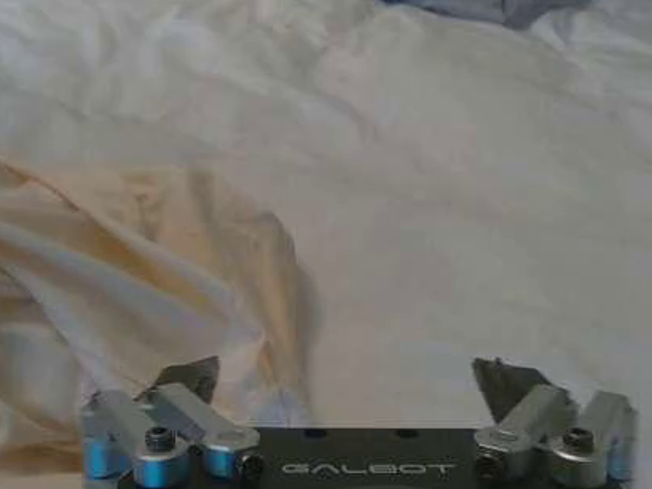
Is it pixel [47, 196] or pixel [354, 214] that's closer to the camera?
pixel [47, 196]
If you measured straight from pixel [51, 395] to pixel [528, 185] with a ruler, what would you get?
about 38.1 cm
Give me the depth of pixel [233, 305].
about 28.4 cm
